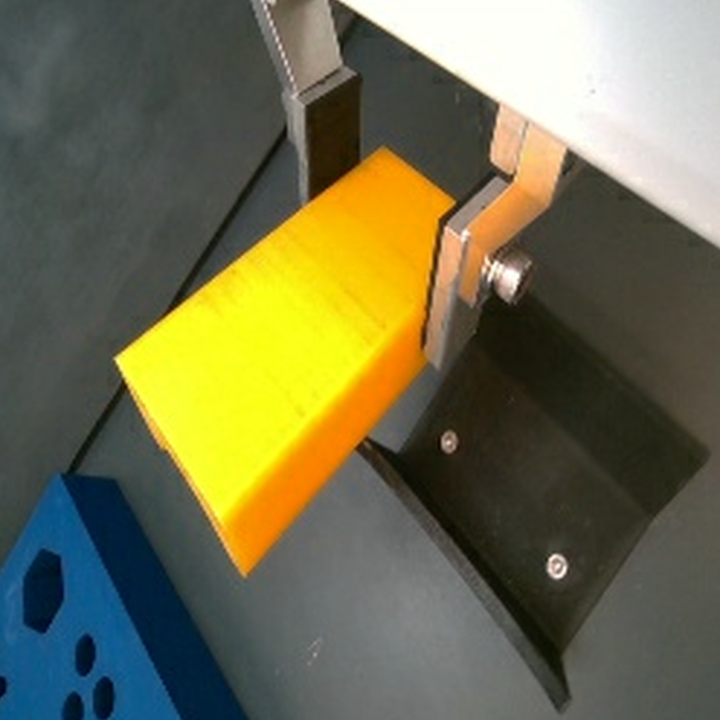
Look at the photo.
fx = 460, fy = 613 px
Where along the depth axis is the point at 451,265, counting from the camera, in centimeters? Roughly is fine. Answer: Roughly 11 cm from the viewpoint.
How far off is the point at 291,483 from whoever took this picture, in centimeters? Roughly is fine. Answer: Its depth is about 11 cm.
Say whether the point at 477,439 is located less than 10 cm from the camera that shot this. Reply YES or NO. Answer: NO
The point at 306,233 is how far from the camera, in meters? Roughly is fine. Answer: I'd estimate 0.14 m.
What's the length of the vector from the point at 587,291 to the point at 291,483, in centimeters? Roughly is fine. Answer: I get 23 cm.
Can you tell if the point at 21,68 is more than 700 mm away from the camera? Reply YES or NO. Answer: NO
